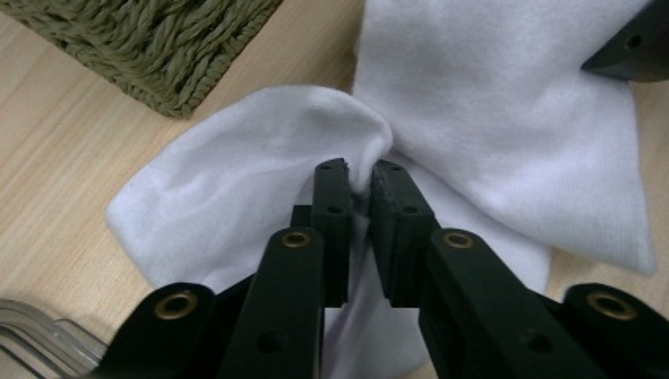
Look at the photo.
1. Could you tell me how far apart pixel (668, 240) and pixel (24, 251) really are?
8.3 inches
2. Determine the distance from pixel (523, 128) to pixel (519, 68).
0.6 inches
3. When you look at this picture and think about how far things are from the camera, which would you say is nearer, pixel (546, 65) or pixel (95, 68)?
pixel (546, 65)
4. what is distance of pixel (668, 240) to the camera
4.2 inches
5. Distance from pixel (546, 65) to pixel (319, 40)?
3.2 inches
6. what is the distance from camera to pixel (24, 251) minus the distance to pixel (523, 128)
1.0 inches
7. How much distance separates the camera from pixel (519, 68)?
3.4 inches
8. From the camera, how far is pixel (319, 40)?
5.3 inches
